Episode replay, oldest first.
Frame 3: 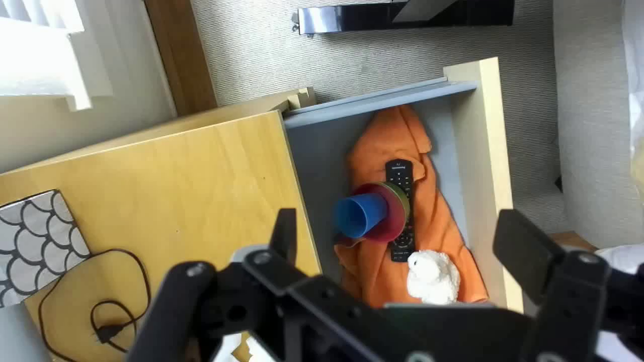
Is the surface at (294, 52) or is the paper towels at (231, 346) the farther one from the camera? The surface at (294, 52)
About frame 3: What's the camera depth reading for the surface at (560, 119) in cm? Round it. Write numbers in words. One hundred five centimetres
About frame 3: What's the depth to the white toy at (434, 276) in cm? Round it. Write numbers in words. Seventy centimetres
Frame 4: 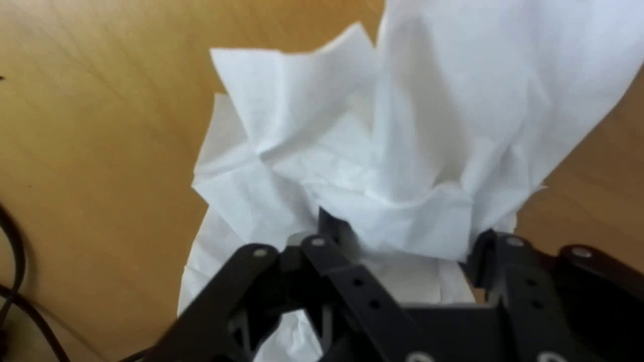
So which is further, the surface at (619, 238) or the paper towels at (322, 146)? The surface at (619, 238)
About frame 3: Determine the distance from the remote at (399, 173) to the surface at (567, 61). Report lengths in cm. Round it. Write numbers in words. Sixty-four centimetres
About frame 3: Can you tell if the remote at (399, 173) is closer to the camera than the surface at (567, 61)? Yes
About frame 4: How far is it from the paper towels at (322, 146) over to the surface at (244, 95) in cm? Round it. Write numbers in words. Four centimetres
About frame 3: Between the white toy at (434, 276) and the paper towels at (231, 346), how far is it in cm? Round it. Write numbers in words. Thirty-eight centimetres
